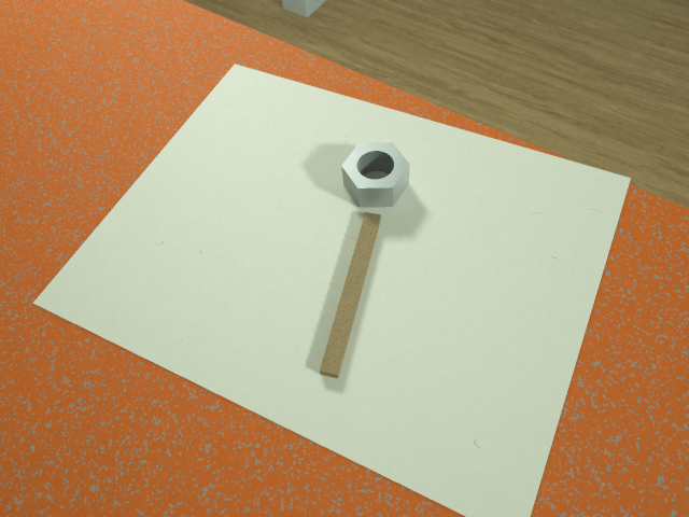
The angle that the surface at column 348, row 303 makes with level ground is 0°.
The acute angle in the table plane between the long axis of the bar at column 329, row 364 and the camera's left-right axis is 76°.
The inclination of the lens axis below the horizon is 58°.
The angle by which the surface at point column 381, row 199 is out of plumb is 0°.
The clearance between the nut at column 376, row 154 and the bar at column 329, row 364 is 0.8 centimetres.
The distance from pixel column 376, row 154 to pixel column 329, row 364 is 14.6 centimetres.
